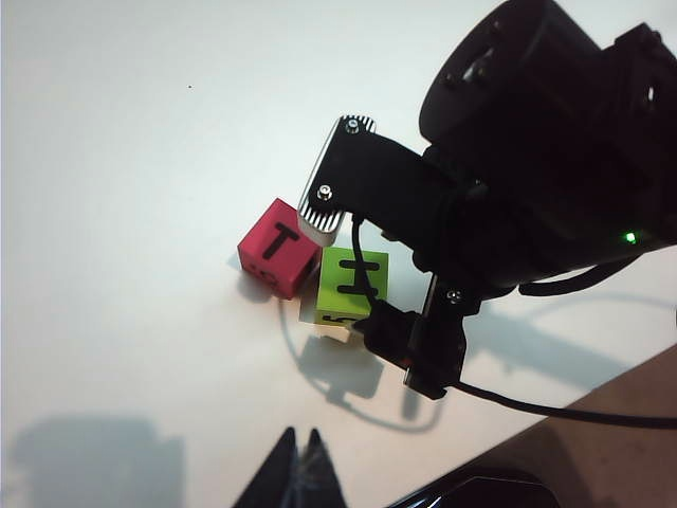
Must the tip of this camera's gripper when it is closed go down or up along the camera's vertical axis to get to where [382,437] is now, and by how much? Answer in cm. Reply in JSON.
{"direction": "down", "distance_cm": 10.1}

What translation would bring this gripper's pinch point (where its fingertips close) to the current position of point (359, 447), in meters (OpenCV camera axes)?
(0.018, 0.107, 0.269)

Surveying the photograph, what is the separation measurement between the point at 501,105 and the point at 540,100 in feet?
0.037

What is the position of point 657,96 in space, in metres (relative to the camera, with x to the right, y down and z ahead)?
(0.101, -0.052, 0.157)

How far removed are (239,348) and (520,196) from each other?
26.5 centimetres

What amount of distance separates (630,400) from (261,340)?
1120 millimetres

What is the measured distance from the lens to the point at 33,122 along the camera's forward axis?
427 millimetres

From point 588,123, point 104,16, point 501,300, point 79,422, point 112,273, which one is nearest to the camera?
point 588,123

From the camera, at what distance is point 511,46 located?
0.155 m

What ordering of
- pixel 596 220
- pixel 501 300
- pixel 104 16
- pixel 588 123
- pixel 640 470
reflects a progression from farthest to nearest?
pixel 640 470 → pixel 104 16 → pixel 501 300 → pixel 596 220 → pixel 588 123

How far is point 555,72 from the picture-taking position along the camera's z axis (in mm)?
147

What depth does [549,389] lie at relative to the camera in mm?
396

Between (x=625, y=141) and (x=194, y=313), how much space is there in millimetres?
323

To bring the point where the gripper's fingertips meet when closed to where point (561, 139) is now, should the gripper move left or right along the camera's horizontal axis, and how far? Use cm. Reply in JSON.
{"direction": "right", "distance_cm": 7.9}

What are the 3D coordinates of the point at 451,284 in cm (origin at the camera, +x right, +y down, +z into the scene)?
(5.5, 1.5, 25.6)

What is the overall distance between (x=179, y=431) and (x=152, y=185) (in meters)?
0.206

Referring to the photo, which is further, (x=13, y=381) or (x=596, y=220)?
(x=13, y=381)

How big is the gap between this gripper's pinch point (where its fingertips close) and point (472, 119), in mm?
119

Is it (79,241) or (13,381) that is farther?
(79,241)

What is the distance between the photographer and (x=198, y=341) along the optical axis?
0.377m

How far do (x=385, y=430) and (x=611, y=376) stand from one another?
199 millimetres

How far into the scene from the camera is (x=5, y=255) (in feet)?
1.257

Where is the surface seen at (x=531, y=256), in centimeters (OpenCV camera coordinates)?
(8.2, 0.1, 21.4)

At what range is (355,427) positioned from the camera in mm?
369

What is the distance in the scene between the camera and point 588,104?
15.2 cm

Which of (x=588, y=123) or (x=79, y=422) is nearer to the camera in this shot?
(x=588, y=123)

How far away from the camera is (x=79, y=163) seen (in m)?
0.418
